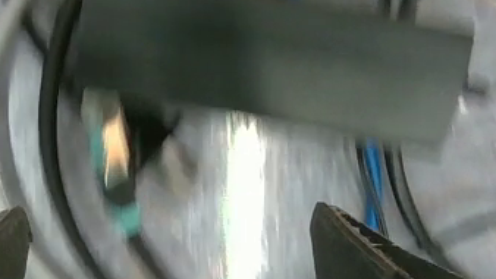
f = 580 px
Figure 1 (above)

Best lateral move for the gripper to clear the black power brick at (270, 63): left.
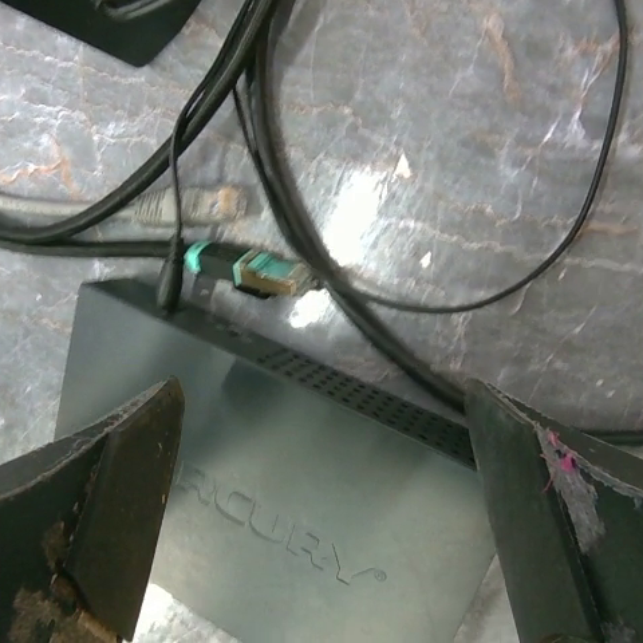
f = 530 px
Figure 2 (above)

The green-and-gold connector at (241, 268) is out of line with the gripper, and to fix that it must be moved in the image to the right.
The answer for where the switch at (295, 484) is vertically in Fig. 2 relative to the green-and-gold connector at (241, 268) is down.
